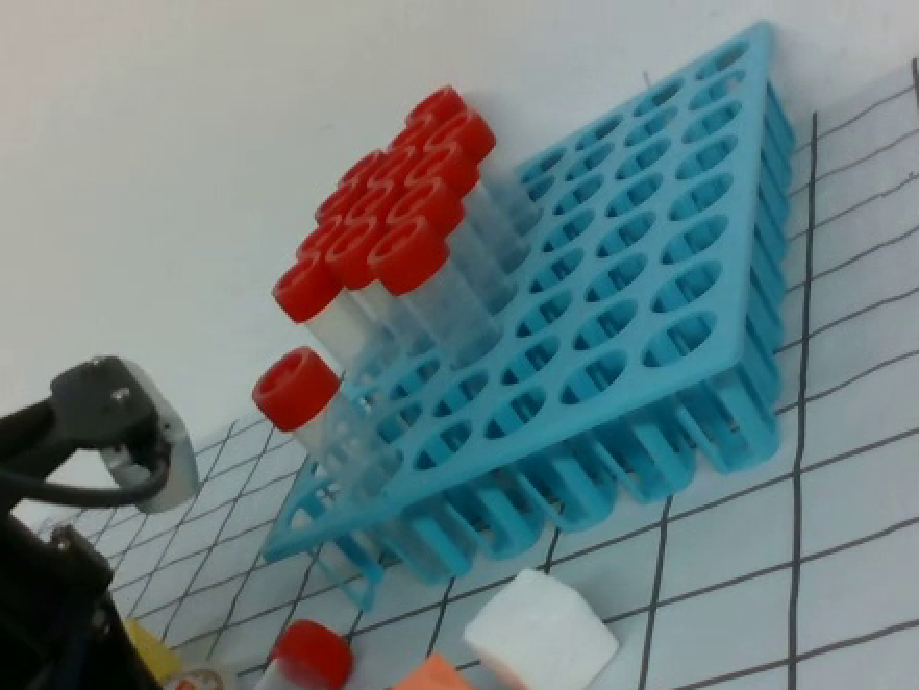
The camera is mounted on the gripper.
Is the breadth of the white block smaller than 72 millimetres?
yes
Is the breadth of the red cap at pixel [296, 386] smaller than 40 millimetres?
yes
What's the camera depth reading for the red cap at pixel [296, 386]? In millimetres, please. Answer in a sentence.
The photo places the red cap at pixel [296, 386] at a depth of 453 millimetres.
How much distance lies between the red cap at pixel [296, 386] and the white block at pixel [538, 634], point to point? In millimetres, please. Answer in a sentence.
Taking depth into account, the red cap at pixel [296, 386] and the white block at pixel [538, 634] are 130 millimetres apart.
